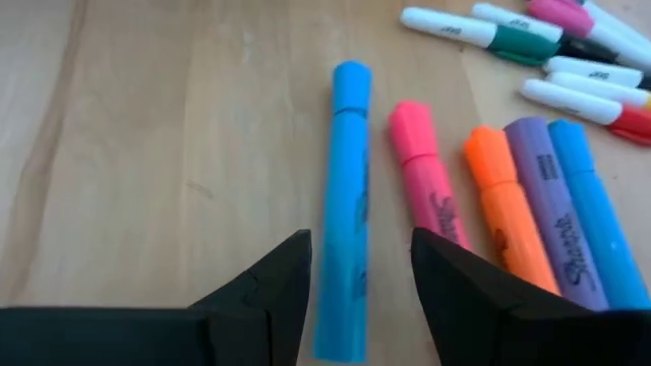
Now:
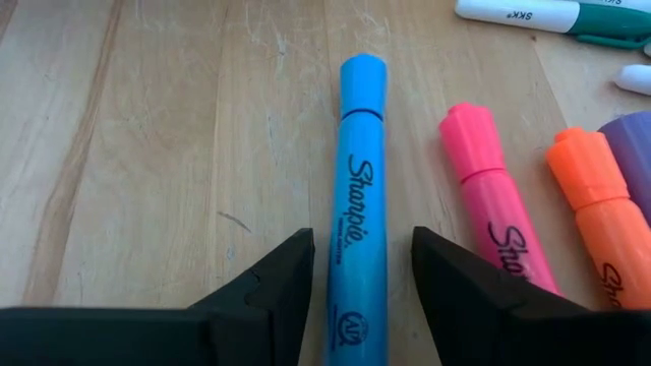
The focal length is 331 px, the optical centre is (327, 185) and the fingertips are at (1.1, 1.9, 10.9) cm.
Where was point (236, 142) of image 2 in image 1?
[205, 123]
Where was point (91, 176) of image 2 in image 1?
[66, 148]
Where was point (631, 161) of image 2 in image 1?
[522, 154]
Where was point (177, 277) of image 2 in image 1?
[152, 240]
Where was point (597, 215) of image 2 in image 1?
[495, 193]
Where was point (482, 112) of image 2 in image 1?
[423, 109]
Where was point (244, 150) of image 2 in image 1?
[212, 130]
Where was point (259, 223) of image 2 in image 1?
[225, 191]
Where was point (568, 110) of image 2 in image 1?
[483, 109]
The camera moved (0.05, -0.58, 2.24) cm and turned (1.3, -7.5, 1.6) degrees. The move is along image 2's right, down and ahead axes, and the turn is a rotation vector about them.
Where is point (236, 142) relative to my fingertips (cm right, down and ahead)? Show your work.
Same point in image 1: (205, 123)
Lens distortion: small
Corrected for the turn = (205, 123) rotated by (-1.3, 7.5, -1.6) degrees = (251, 136)
Shift in x = 251 − 236 = 15 px
Pixels from centre = 251 − 327 = -76 px
Depth = (focal length × move right − pixels from centre × move ahead) / shift = (331 × 0.05 − (-76) × 2.24) / 15 = (16.55 − (-170.24)) / 15 = 186.79 / 15 = 12.5 cm
Right of the camera = (x − centre x) × depth / focal length = (236 − 327) × 12.5 / 331 = -3.4 cm
Down from the camera = (y − centre y) × depth / focal length = (142 − 185) × 12.5 / 331 = -1.6 cm
Offset = (right, down, depth) − fingertips = (-3.4, -1.6, 12.5) − (1.1, 1.9, 10.9) = (-4.5, -3.5, 1.6) cm
Between the fingers? no
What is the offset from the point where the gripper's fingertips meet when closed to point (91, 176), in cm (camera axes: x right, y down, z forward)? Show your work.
Same point in image 1: (66, 148)
Lens distortion: small
Corrected for the turn = (66, 148) rotated by (-1.3, 7.5, -1.6) degrees = (130, 165)
Shift in x = 130 − 91 = 39 px
Pixels from centre = 130 − 327 = -197 px
Depth = (focal length × move right − pixels from centre × move ahead) / shift = (331 × 0.05 − (-197) × 2.24) / 39 = (16.55 − (-441.28)) / 39 = 457.83 / 39 = 11.7 cm
Right of the camera ≈ -8.5 cm
Down from the camera ≈ -0.3 cm
Offset = (right, down, depth) − fingertips = (-8.5, -0.3, 11.7) − (1.1, 1.9, 10.9) = (-9.6, -2.2, 0.8) cm
Between the fingers? no
